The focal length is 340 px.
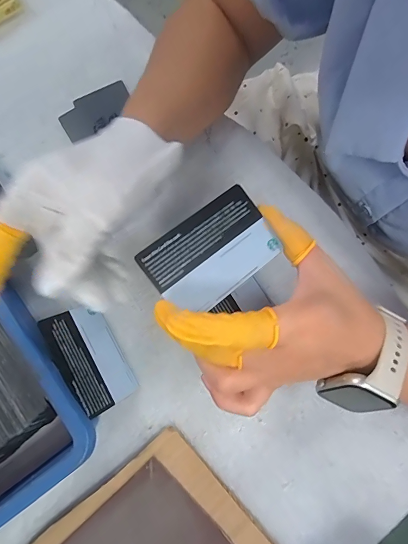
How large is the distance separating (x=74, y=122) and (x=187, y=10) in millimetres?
145

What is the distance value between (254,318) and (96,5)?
1.250 feet

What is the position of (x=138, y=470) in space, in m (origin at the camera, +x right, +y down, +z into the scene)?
(-0.052, 0.159, 0.276)

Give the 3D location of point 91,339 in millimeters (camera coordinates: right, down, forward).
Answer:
(-95, 57, 291)

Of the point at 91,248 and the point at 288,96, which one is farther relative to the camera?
the point at 288,96

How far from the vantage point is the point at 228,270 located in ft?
0.720

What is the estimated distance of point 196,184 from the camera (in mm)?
321

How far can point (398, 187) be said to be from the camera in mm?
279

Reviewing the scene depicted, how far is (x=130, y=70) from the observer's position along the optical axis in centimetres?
34.3

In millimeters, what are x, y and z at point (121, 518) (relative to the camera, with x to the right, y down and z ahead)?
(-65, 193, 270)

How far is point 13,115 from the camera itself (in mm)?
347

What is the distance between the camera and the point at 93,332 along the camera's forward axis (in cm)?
29.4

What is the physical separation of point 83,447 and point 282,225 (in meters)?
0.199

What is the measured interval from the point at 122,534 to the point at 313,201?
0.320m

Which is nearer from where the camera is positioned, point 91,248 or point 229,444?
point 91,248

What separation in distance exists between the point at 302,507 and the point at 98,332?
8.51 inches

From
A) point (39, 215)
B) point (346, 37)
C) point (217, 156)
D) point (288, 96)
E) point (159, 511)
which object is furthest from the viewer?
point (288, 96)

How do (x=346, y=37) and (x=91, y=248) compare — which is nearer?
(x=91, y=248)

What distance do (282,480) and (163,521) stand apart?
9.8cm

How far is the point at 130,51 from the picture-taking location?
0.347m

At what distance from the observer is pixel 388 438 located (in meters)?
0.272

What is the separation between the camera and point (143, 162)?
0.222 m

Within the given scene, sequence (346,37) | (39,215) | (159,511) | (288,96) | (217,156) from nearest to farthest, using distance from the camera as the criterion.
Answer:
(39,215) → (346,37) → (159,511) → (217,156) → (288,96)
